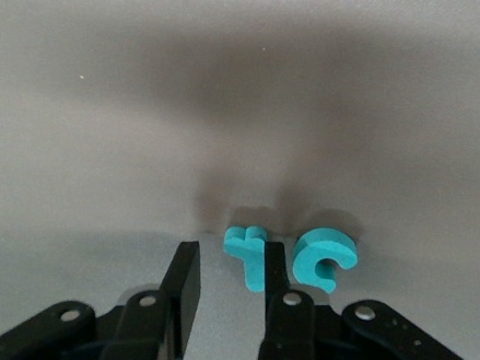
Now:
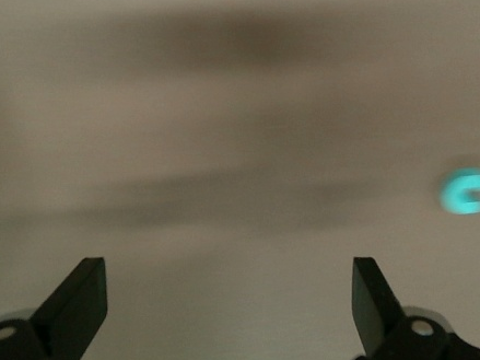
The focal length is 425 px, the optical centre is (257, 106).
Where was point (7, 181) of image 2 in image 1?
out of view
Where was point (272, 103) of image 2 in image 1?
[75, 37]
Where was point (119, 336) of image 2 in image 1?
out of view
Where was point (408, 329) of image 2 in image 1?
on the gripper
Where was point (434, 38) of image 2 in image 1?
[327, 26]
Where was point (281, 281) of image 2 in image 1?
[41, 291]
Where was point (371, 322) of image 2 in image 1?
on the gripper
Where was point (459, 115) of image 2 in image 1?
[335, 150]
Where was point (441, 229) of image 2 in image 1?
hidden
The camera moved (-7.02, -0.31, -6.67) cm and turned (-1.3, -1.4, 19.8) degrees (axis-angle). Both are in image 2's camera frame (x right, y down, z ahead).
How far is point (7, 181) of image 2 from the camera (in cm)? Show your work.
Match in image 1: out of view, so can't triangulate
Depth ≈ 21.4 cm
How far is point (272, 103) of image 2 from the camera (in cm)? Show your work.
Match in image 1: (75, 37)
Lens distortion: small
With the camera's turn undone = (75, 37) rotated by (1.3, 1.4, -19.8) degrees = (73, 92)
Parallax in x = 73 - 272 = -199 px
Pixels from centre = 73 - 257 = -184 px
Depth = (focal length · move right - pixels from centre · move ahead) / parallax = (425 · (-7.02) - (-184) · (-6.67)) / (-199) = (-2983.5 - 1227.28) / (-199) = -4210.78 / (-199) = 21.2 cm
